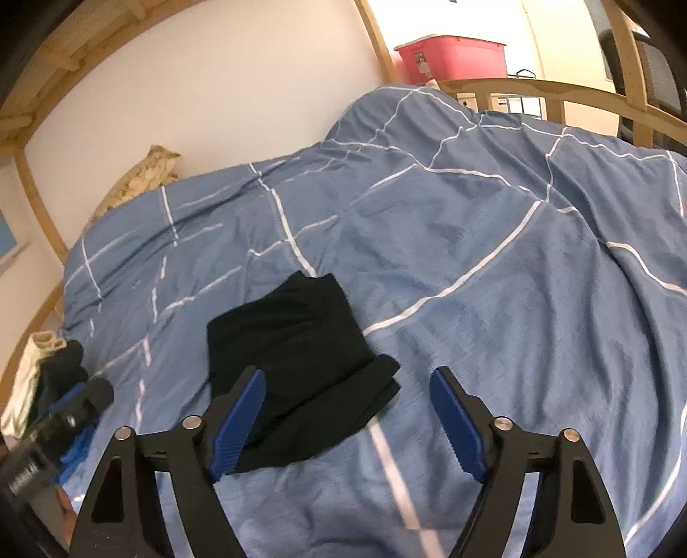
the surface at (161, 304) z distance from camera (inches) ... 16.5
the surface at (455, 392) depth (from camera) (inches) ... 3.5
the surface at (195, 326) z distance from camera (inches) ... 14.3
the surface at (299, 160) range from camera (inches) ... 33.5
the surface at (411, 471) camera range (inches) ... 5.9
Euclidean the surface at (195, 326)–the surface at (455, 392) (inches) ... 15.4
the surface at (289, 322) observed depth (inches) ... 9.8
